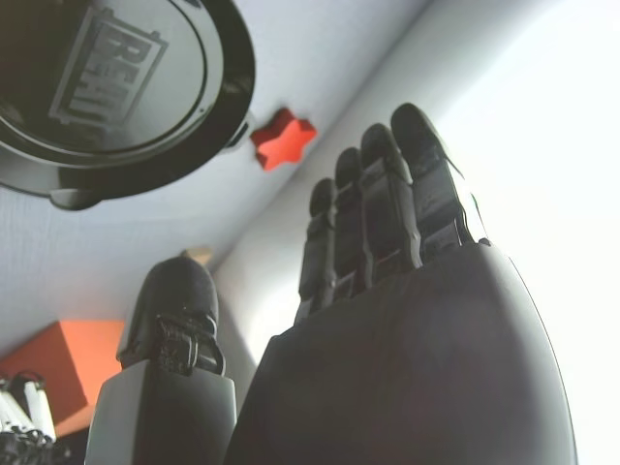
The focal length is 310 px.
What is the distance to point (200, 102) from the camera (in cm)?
20.5

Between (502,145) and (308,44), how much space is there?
0.556ft

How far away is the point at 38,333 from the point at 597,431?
1.903ft

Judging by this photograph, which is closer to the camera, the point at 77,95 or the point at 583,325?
the point at 77,95

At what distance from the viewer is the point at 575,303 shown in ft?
0.869

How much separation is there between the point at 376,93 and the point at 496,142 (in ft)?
0.364

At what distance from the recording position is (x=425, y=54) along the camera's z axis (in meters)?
0.257

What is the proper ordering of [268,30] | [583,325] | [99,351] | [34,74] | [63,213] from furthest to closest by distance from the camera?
[99,351] → [583,325] → [63,213] → [268,30] → [34,74]

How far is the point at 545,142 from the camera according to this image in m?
0.240

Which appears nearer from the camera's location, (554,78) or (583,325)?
(554,78)

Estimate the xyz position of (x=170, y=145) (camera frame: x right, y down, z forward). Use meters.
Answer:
(-0.110, -0.067, 0.220)

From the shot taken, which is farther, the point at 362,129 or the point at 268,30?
the point at 362,129

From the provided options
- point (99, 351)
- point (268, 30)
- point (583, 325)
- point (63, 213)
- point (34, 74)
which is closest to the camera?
point (34, 74)

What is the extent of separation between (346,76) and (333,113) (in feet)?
0.127

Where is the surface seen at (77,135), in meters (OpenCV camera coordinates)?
(-0.144, -0.061, 0.179)

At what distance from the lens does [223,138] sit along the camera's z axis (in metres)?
0.222

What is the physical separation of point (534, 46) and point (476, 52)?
0.130ft

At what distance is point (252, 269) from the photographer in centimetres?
41.7

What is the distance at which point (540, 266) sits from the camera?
0.886 ft

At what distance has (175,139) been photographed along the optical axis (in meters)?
0.218

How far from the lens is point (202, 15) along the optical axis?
0.160 m

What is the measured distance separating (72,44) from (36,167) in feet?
0.245

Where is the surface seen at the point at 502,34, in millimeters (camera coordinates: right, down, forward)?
(130, -155, 232)
